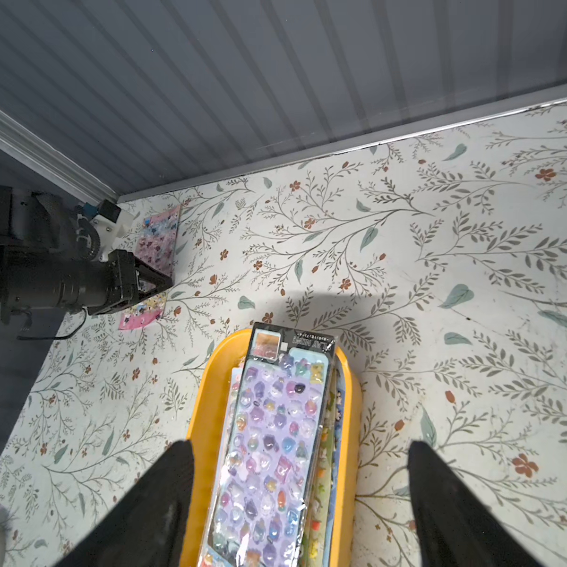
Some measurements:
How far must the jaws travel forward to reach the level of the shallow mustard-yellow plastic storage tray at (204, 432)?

It's 159mm.

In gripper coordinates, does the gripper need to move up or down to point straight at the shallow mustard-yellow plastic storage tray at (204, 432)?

The gripper should go down.

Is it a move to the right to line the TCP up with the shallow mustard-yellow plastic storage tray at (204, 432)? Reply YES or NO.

NO

